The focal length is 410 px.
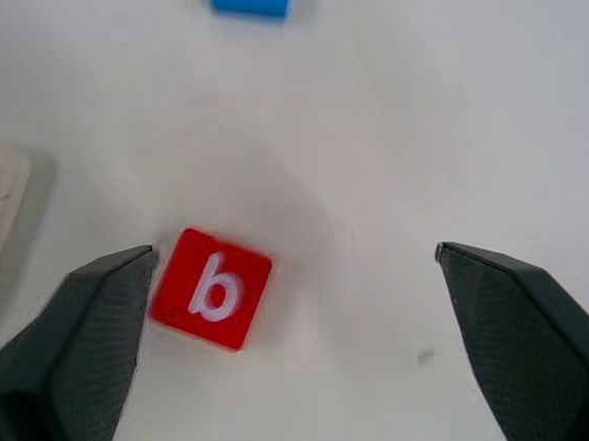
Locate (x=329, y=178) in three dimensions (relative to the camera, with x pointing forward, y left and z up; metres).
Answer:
(0.144, -0.012, 0.015)

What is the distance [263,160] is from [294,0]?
0.064 m

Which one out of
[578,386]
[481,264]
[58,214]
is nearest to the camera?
[578,386]

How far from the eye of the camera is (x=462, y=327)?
9.5 cm

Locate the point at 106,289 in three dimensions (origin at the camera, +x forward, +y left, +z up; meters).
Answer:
(0.072, 0.034, -0.012)

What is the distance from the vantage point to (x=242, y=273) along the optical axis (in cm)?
11.9

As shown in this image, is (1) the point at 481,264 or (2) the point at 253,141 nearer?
(1) the point at 481,264

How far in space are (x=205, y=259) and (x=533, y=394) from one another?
0.280 ft

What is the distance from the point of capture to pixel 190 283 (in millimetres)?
117

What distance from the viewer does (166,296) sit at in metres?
0.115

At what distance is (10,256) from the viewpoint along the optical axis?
0.399 feet

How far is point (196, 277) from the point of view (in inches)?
4.61

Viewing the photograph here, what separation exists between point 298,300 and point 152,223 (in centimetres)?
5.4

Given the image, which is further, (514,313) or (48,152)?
(48,152)

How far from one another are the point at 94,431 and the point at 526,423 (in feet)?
0.242

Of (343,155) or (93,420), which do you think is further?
(343,155)

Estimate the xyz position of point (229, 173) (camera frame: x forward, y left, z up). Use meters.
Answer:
(0.139, 0.022, 0.016)

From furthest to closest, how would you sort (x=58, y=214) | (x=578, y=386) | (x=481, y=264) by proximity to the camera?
(x=58, y=214), (x=481, y=264), (x=578, y=386)

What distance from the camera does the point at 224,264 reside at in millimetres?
119

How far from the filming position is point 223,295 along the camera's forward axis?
116 millimetres

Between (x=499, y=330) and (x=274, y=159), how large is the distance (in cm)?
9.0

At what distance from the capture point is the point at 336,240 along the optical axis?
5.47 inches
